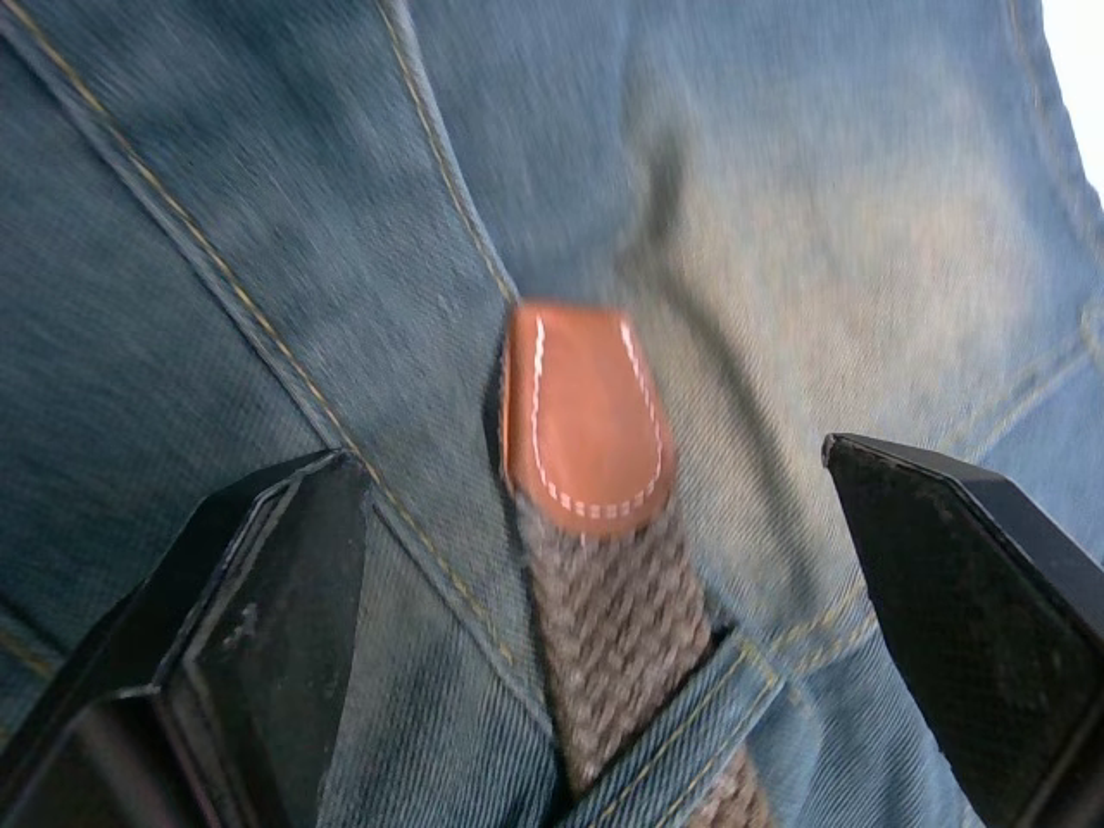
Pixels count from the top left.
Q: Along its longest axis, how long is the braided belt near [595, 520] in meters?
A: 0.071 metres.
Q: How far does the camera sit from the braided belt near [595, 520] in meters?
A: 0.109 metres.
